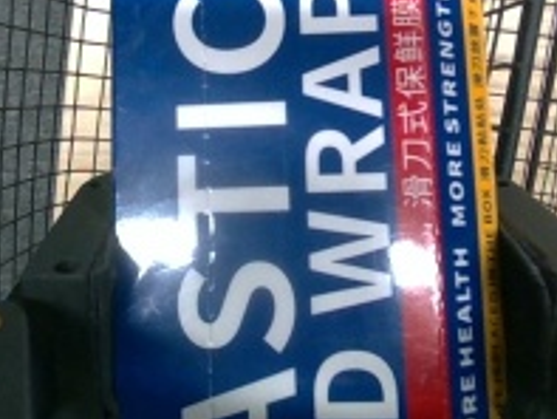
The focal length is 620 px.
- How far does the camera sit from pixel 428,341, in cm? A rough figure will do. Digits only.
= 8
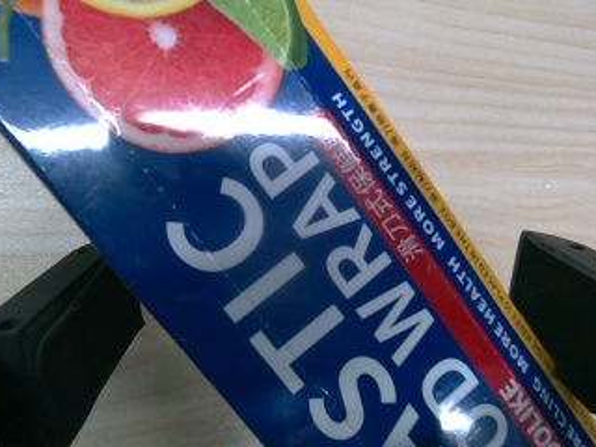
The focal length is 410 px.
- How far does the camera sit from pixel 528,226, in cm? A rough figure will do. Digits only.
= 15
